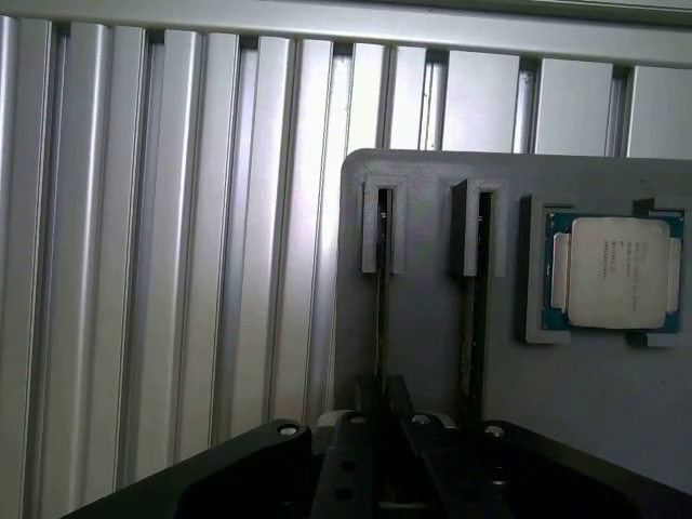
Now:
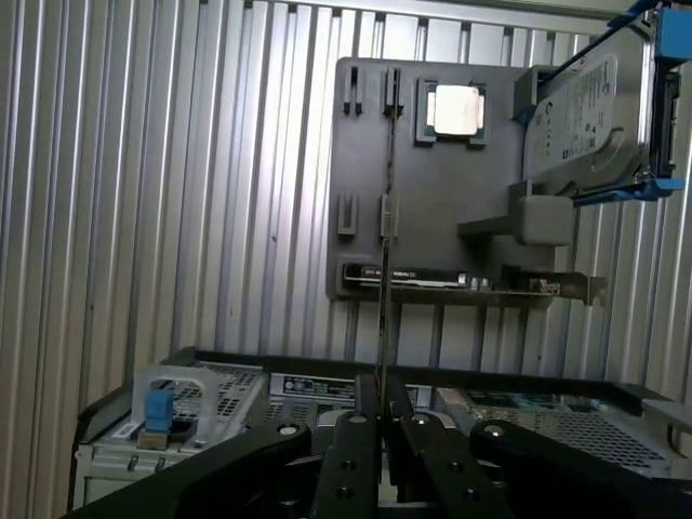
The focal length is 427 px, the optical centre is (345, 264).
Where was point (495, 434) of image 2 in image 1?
on the gripper
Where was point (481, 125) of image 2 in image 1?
[675, 306]
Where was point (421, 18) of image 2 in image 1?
[525, 58]
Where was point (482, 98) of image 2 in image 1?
[677, 244]
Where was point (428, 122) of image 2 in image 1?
[554, 302]
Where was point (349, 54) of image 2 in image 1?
[372, 135]
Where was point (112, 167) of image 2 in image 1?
out of view
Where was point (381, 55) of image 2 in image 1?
[439, 136]
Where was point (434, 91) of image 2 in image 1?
[566, 231]
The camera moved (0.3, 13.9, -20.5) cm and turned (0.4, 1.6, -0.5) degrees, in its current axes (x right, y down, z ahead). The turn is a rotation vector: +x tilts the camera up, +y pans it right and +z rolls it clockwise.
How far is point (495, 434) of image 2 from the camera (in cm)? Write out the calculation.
In image 1: it moves with the camera, so can't triangulate
Depth ≈ 10.1 cm
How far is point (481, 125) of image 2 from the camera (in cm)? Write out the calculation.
In image 1: (675, 306)
Lens distortion: small
Corrected for the turn = (675, 306) rotated by (-0.4, -1.6, 0.5) degrees = (656, 311)
Parallax in y = 311 - 125 = 186 px
Pixels from centre = 311 - 264 = 47 px
Depth = (focal length · move down - pixels from centre · move ahead) / parallax = (427 · 13.9 - 47 · (-20.5)) / 186 = (5935.3 - (-963.5)) / 186 = 6898.8 / 186 = 37.1 cm
